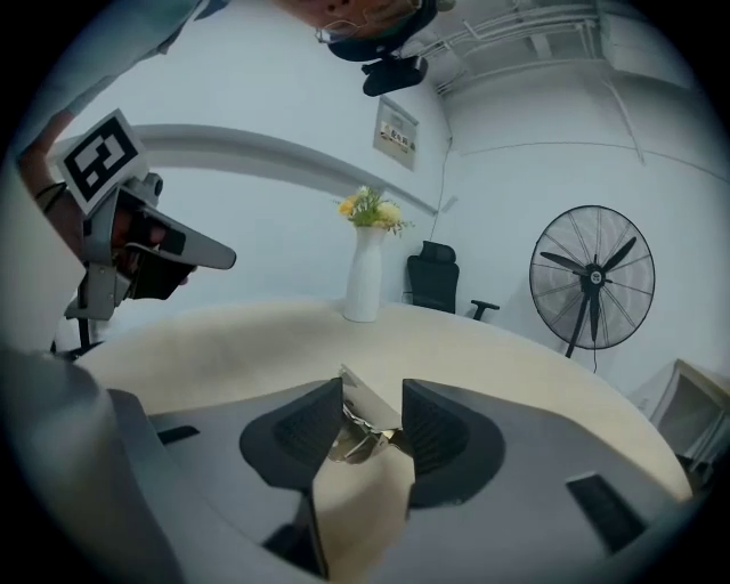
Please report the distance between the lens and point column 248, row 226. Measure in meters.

0.846 meters

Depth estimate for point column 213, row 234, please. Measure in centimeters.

73.4 centimeters

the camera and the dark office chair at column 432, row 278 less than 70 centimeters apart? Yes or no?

no

